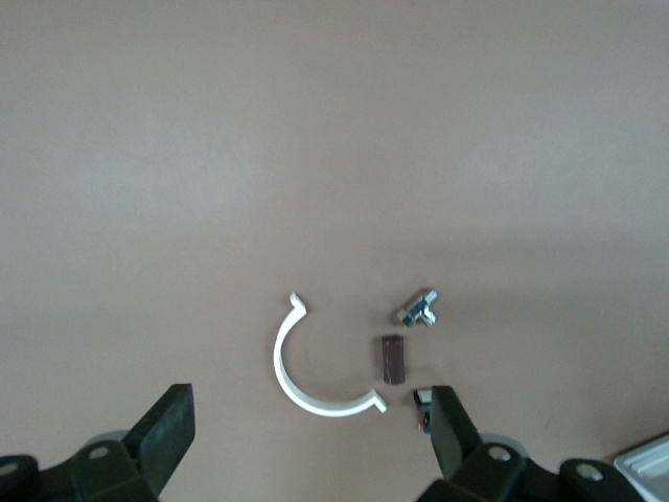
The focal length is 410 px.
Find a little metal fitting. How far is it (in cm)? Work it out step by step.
Location: (419, 311)
Opposite edges: (414, 300), (431, 324)
Size in pixels = sqrt((431 - 414)**2 + (324 - 300)**2) = 29 px
Real size ~ 4.0 cm
Distance from the camera = focal length * real size / size in pixels = 410 * 4.0 / 29 = 56.6 cm
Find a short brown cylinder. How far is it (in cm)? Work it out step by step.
Location: (393, 342)
Opposite edges: (392, 335), (394, 384)
Size in pixels = sqrt((394 - 392)**2 + (384 - 335)**2) = 49 px
Real size ~ 6.6 cm
Distance from the camera = focal length * real size / size in pixels = 410 * 6.6 / 49 = 55.2 cm
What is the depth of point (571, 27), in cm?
51.9
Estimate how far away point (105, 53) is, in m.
0.499
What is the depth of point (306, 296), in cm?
54.7
